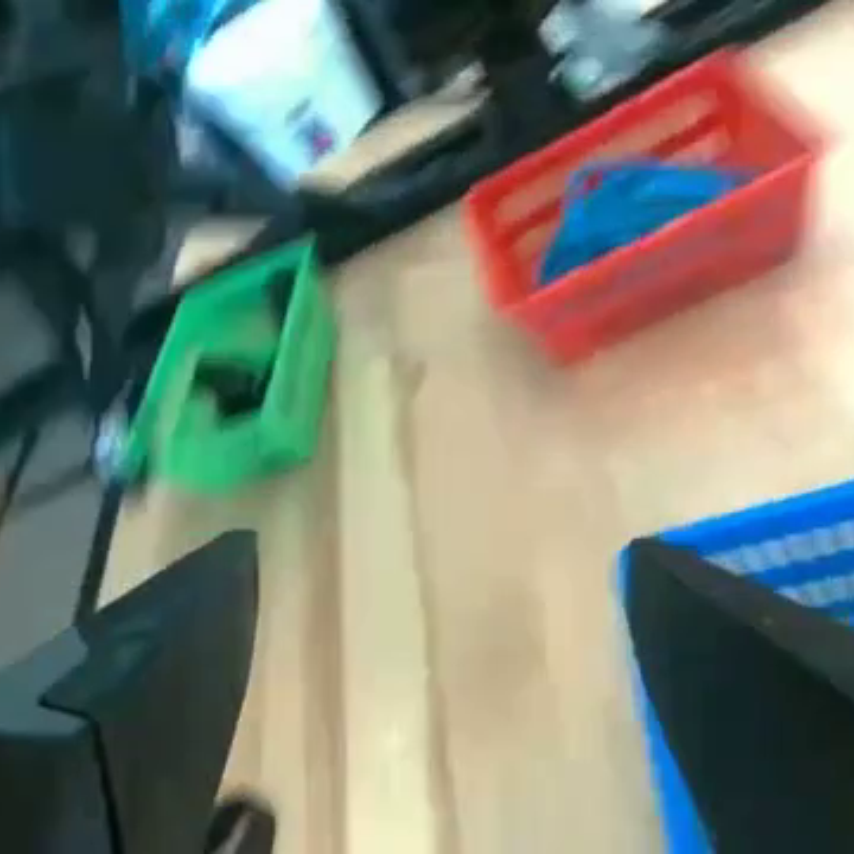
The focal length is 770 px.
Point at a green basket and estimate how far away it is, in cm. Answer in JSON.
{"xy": [214, 449], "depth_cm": 44.4}
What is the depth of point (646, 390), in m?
0.359
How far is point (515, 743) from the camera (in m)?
0.293
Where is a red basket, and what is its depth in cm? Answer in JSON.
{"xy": [703, 119], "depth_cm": 40.3}
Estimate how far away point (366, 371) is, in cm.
48.3
